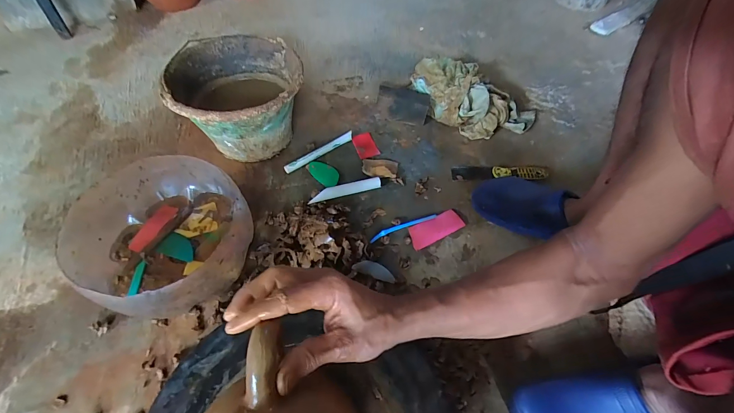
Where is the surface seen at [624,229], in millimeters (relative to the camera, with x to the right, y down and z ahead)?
(224, 20, 276)

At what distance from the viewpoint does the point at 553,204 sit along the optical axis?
543 millimetres

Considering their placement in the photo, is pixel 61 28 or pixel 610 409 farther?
pixel 61 28

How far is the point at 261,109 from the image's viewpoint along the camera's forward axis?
52.8cm

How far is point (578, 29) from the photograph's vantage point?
3.195 ft

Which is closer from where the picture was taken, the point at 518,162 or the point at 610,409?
the point at 610,409

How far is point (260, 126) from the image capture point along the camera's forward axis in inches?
22.82

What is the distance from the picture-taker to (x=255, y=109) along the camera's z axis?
1.717 ft

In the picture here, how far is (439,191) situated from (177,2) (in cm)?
109.7

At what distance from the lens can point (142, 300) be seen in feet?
1.291

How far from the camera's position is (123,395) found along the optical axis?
0.432m

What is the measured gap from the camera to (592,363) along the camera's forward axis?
472 mm

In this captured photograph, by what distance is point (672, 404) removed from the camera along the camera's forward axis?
34.6 centimetres

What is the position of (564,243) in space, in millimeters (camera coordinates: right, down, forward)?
(215, 40, 345)

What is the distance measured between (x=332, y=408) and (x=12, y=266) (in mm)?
638

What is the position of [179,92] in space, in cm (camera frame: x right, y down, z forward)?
(-36.7, -22.3, 61.9)

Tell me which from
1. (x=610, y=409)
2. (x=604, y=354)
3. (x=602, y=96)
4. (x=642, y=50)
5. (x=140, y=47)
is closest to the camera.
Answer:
(x=642, y=50)

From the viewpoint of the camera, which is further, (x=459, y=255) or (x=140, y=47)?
(x=140, y=47)

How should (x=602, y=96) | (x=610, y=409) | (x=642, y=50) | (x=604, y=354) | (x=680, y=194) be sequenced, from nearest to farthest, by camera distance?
(x=680, y=194) → (x=642, y=50) → (x=610, y=409) → (x=604, y=354) → (x=602, y=96)

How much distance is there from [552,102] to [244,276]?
2.622 feet

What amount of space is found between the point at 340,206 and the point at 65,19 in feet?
3.661

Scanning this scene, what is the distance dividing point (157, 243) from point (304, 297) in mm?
403

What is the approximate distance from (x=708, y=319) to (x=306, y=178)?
1.940 feet
